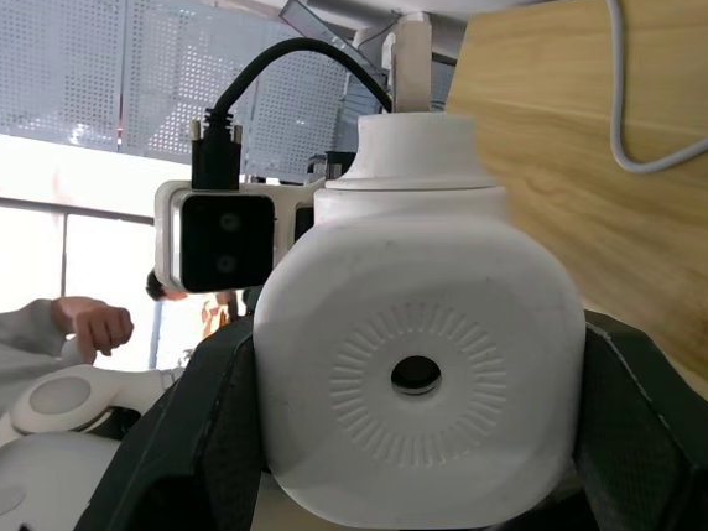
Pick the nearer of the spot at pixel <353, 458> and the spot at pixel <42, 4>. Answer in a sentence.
Of the spot at pixel <42, 4> and the spot at pixel <353, 458>, the one nearer the lens is the spot at pixel <353, 458>.

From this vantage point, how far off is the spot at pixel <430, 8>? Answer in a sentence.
Looking through the camera, the spot at pixel <430, 8> is about 79.7 cm away.

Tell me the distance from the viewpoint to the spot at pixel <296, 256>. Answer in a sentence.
The spot at pixel <296, 256> is at a depth of 8.1 cm.

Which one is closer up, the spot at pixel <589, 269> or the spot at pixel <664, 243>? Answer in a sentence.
Of the spot at pixel <589, 269> and the spot at pixel <664, 243>, the lower depth value goes to the spot at pixel <664, 243>.

